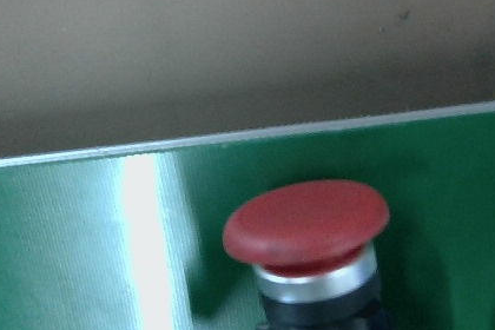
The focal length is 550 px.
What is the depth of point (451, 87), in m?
0.206
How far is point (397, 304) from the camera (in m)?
0.154
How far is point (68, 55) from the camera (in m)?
0.225
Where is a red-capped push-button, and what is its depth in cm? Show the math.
Location: (307, 228)
Edges: (225, 228), (383, 228)
Size in the image = 383 - 225 = 158 px
Physical size ~ 3.9 cm
Depth = focal length * physical size / size in the image = 550 * 3.9 / 158 = 13.6 cm
